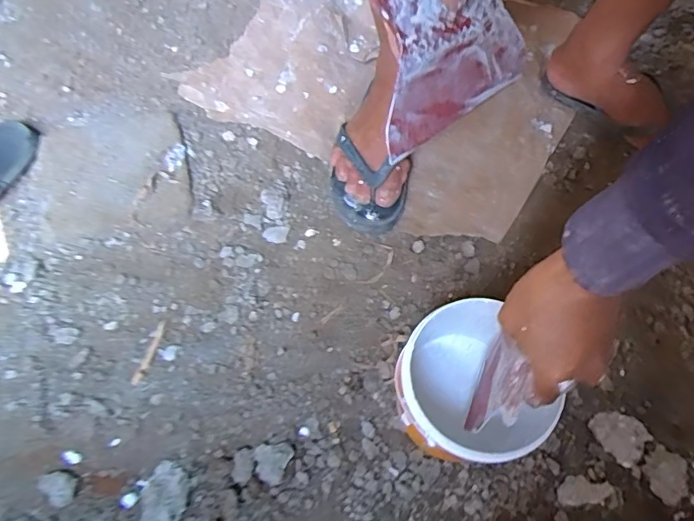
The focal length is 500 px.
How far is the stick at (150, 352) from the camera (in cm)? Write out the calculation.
Edges: (165, 320), (134, 385)
Physical size ≈ 9.0 cm
Apparent size = √((165 - 134)² + (385 - 320)²) = 72 px
Distance = focal length · physical size / apparent size = 500 · 9.0 / 72 = 62.5 cm
